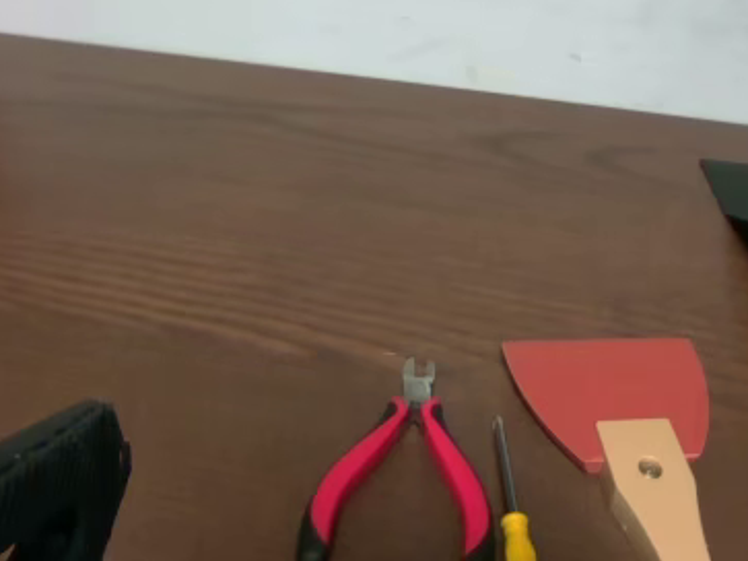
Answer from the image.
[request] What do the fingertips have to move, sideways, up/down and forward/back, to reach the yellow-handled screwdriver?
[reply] Right: 2 cm, then down: 15 cm, then forward: 10 cm
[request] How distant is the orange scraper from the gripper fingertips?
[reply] 23 cm
